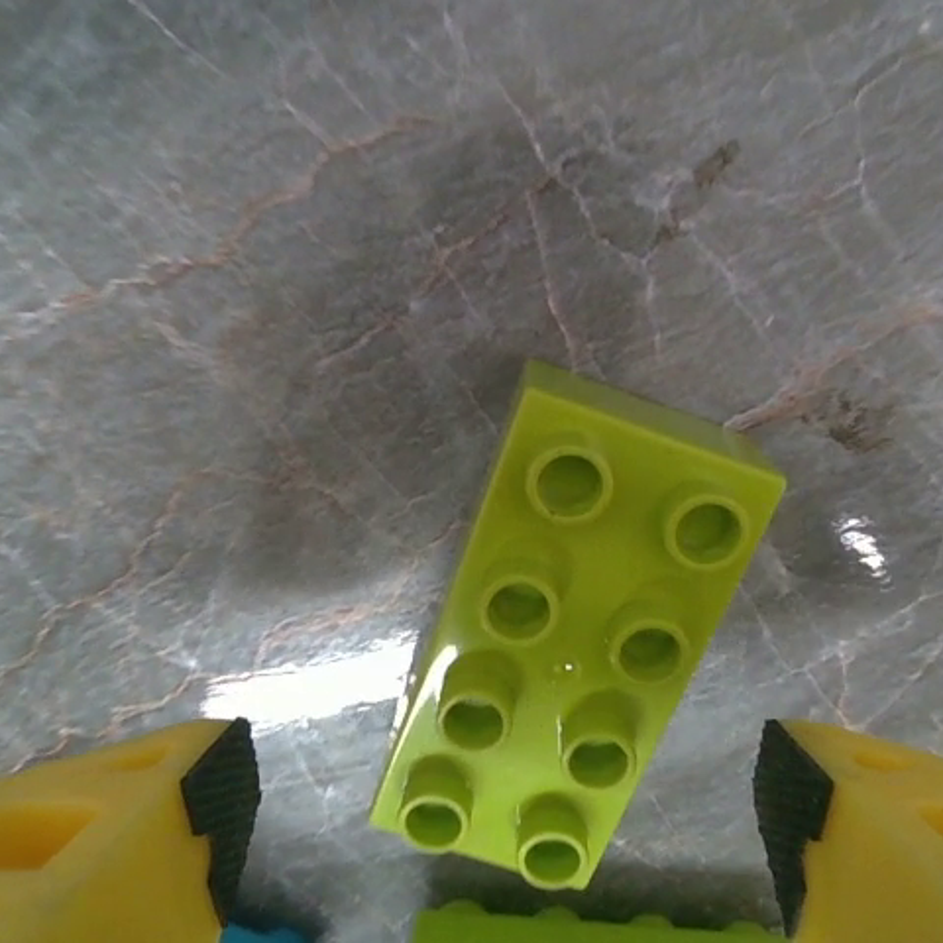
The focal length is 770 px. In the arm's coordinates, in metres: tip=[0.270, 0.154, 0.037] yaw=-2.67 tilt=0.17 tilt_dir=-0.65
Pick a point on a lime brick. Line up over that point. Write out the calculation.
Lime brick: at (584, 629)
Spot straight below the gripper: (507, 740)
Error right in the picture: about 0.009 m
Error up in the picture: about 0.016 m
Picture right, in the arm's axes = (cos(yaw), sin(yaw)) = (cos(-2.67), sin(-2.67)) = (-0.891, -0.454)
Picture up, in the arm's axes = (-sin(yaw), cos(yaw)) = (0.454, -0.891)
Move = error right * picture right + error up * picture up = 0.009 * (-0.891, -0.454) + 0.016 * (0.454, -0.891) = (-0.001, -0.018) m
New position = tip + move = (0.270, 0.154) + (-0.001, -0.018) = (0.269, 0.136) m
Distance to move = sqrt((-0.001)^2 + (-0.018)^2) = 0.018 m
Lined up to begin with (within 0.02 m)? 0.018 < 0.02, so yes
